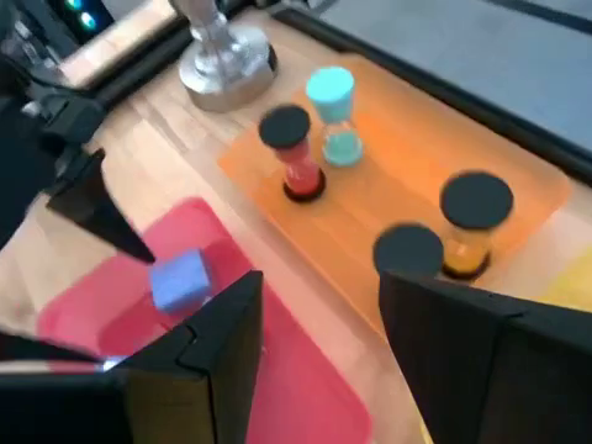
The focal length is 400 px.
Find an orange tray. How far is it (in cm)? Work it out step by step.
Location: (427, 143)
Edges: (308, 261), (459, 114)
Apparent span = sqrt((459 - 308)**2 + (261 - 114)**2) = 211 px
Actual span ~ 22.4 cm
Depth = focal length * actual span / apparent span = 400 * 22.4 / 211 = 42.5 cm
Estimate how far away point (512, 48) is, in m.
1.520
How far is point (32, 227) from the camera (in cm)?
50.8
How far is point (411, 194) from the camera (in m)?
0.398
